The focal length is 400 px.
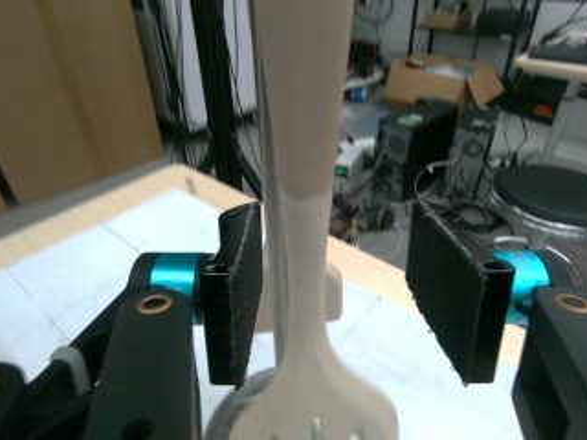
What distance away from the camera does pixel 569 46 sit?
4.398 feet

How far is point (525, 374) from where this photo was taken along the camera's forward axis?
0.07 metres

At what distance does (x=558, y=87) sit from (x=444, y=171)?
1.25 m

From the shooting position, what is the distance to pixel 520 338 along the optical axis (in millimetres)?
410

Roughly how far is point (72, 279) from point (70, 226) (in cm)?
14.7

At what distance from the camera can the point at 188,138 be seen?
2.15 metres

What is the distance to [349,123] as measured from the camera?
2538 mm

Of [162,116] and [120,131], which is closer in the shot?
[120,131]

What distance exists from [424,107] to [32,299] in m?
1.67

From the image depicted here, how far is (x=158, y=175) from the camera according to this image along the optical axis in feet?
2.41

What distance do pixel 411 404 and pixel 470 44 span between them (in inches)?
118.08

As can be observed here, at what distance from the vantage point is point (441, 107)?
1.74 meters

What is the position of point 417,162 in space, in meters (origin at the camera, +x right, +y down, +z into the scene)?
(0.522, -0.244, 1.678)

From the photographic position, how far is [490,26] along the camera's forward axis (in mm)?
2517

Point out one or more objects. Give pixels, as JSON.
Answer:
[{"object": "slotted turner", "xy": [305, 184]}]

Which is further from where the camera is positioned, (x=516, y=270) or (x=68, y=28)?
(x=68, y=28)

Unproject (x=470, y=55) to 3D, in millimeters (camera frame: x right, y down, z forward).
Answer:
(1245, -1156, 2783)

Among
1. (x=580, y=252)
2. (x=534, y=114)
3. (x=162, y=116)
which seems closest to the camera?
(x=580, y=252)
